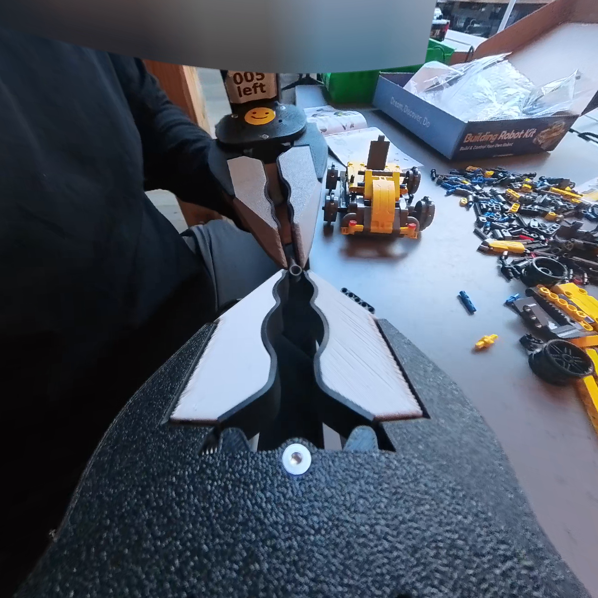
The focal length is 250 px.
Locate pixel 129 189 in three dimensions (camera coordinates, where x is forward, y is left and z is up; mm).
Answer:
(219, 148, 96)

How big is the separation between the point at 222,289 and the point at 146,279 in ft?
0.48

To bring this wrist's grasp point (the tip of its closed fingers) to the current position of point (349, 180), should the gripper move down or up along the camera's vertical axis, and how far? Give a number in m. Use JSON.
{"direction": "up", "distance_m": 0.135}

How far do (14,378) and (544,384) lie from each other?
0.37m

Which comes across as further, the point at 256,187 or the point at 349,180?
the point at 349,180

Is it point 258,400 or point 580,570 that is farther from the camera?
point 580,570

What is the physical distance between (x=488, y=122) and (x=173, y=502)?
0.57 m

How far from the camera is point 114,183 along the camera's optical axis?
0.20m

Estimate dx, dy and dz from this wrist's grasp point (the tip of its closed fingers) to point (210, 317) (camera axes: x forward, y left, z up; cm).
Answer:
(16.9, 11.3, -3.8)

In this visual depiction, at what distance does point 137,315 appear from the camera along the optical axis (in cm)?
21.4

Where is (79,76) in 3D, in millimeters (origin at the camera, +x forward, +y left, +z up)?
(180, 158, 159)

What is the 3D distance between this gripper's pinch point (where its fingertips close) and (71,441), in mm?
214

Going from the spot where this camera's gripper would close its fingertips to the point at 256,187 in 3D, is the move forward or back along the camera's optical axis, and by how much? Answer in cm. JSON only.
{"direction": "forward", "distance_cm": 2.0}

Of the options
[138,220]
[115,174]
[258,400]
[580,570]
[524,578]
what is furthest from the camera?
[138,220]

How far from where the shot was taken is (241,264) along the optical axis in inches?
16.17

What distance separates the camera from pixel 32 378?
16.2 cm

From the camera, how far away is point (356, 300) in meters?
0.24

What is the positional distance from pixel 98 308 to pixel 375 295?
239mm

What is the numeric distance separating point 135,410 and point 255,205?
0.443 feet

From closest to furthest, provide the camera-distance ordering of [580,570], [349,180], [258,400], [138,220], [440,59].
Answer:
[258,400] → [580,570] → [138,220] → [349,180] → [440,59]

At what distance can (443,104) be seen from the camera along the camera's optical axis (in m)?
0.50

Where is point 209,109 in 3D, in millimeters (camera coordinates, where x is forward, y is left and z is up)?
(2962, 1054, 2238)

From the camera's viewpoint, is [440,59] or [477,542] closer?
[477,542]

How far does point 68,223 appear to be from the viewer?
169mm

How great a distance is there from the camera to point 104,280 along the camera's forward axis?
19.6cm

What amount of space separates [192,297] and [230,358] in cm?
22.8

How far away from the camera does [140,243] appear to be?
0.23 m
